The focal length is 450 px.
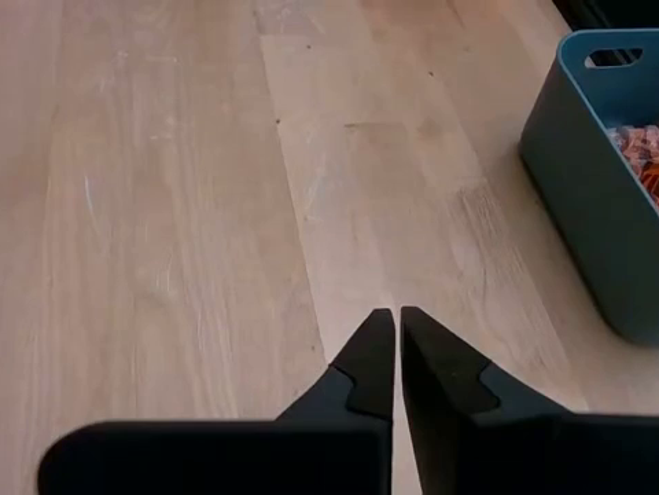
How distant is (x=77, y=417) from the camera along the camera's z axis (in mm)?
209

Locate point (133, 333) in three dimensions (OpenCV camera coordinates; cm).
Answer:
(-10.0, 4.4, 23.1)

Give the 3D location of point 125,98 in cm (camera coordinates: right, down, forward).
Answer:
(-13.7, -10.1, 30.5)

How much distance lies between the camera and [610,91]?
320mm

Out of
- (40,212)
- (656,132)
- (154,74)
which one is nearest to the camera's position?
(40,212)

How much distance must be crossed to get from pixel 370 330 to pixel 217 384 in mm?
158

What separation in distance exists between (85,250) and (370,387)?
23.1 cm

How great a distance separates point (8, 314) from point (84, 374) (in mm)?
51

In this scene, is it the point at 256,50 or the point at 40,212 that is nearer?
the point at 40,212

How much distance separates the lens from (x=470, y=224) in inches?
11.49

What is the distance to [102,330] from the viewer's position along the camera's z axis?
0.229 meters

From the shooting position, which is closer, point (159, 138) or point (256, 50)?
point (159, 138)

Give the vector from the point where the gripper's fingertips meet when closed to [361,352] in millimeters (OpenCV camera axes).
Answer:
(-10, 0, -30)

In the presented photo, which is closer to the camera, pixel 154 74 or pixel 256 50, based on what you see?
pixel 154 74

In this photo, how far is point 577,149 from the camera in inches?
10.21

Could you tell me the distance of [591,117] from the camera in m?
0.243

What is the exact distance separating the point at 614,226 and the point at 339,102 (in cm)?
20.1

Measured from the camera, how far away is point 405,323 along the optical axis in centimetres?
9.5

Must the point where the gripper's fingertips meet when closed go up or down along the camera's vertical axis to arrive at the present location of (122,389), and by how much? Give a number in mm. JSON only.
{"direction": "down", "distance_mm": 50}

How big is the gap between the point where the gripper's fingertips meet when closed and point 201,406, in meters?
0.147

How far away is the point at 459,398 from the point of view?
0.063 m

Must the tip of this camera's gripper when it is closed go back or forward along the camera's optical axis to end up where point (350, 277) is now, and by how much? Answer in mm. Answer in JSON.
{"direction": "forward", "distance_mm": 154}

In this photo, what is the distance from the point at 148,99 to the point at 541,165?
273 mm

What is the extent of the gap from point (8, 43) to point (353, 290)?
295 millimetres

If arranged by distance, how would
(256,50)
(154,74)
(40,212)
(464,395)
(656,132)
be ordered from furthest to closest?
(256,50)
(154,74)
(656,132)
(40,212)
(464,395)

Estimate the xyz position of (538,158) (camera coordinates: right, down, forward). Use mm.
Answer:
(146, -62, 301)

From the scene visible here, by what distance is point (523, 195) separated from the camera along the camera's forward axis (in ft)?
1.017
